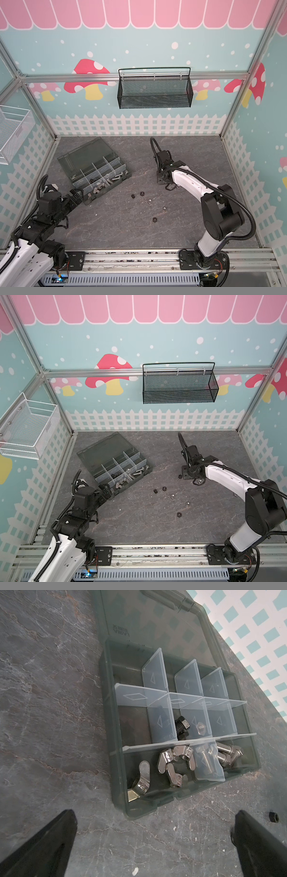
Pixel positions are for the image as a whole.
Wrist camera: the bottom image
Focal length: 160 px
[INFO] left or right from the gripper to the black screw at (181,726): Right
[INFO] forward reach from the jaw tips to the black screw at (181,726): 6.7 in
[INFO] finger-to-organizer box at (144,806) gap: 3.5 in
